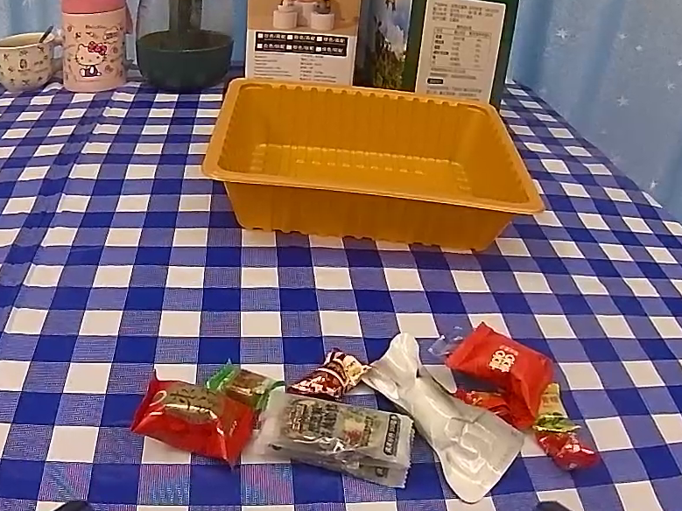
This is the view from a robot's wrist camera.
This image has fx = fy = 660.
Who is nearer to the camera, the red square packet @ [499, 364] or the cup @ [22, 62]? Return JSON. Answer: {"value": "red square packet"}
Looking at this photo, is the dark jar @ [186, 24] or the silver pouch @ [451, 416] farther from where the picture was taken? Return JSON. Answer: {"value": "dark jar"}
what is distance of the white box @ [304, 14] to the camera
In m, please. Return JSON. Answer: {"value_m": 0.700}
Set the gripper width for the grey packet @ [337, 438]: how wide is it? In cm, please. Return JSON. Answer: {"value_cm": 3.9}
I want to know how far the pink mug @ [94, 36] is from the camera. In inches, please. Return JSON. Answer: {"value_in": 28.7}
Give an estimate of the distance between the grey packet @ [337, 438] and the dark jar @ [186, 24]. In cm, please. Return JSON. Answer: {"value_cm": 62.5}
